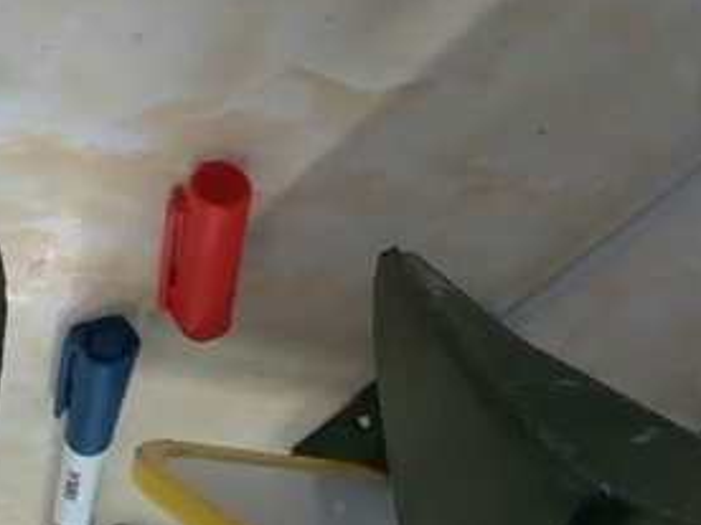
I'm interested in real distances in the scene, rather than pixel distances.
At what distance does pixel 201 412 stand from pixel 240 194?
0.309 ft

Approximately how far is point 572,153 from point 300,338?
0.072 m

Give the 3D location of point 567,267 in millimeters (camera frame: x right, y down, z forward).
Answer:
(47, 0, 258)

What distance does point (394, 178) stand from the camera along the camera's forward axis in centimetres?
20.9

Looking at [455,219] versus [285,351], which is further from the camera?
[285,351]

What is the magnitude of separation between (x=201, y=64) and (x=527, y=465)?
9.6 centimetres

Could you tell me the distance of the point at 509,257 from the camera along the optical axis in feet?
0.813

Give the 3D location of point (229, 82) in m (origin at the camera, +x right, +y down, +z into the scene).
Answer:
(-0.019, -0.029, 0.172)

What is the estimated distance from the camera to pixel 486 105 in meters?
0.199

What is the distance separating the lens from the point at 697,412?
0.364m

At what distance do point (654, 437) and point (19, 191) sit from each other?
0.116 m

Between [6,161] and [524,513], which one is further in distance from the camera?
[6,161]

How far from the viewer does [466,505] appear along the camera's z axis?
9.6cm

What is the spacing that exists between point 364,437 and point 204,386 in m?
0.050

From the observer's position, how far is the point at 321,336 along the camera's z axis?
0.826 feet

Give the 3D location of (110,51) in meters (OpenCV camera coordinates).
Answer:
(-0.036, -0.031, 0.158)

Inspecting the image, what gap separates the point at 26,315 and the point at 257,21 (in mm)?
82

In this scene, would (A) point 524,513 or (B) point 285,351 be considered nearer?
(A) point 524,513

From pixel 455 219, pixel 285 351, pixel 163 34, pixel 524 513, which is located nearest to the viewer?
pixel 524 513

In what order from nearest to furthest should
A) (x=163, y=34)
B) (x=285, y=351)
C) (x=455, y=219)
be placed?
(x=163, y=34)
(x=455, y=219)
(x=285, y=351)

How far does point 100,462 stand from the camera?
25.2cm

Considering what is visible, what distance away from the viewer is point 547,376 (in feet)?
0.364

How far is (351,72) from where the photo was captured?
7.09 inches
